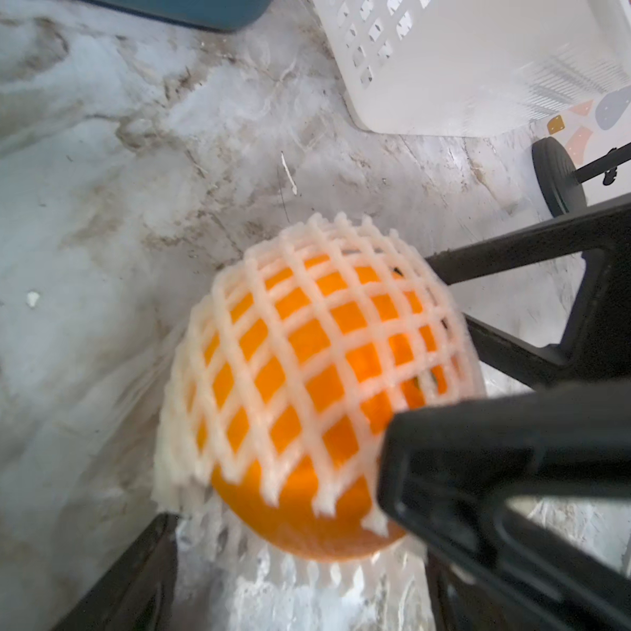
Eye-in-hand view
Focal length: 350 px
Operator: Along the tool's pointing axis, how far past the tip is the white basket at [446, 67]?
Robot: 11.4 cm
Operator: Relative to my fingertips, how far to the side is the white basket at [446, 67]?
Robot: 6.1 cm right
